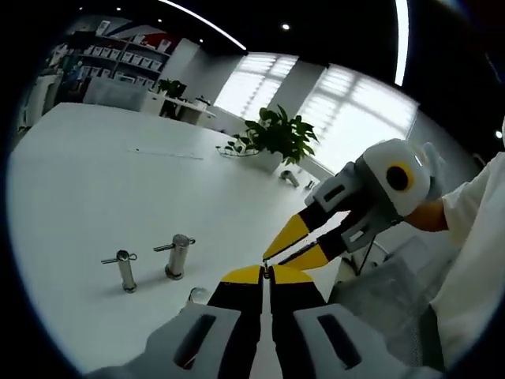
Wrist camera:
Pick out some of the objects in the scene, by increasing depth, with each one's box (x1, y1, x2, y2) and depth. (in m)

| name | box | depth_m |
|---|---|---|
| green potted plant | [216, 105, 317, 173] | 0.824 |
| white desk | [140, 91, 216, 125] | 2.013 |
| white window blind | [298, 66, 417, 174] | 2.156 |
| green potted plant | [157, 79, 172, 95] | 2.255 |
| white window blind | [215, 53, 297, 119] | 3.159 |

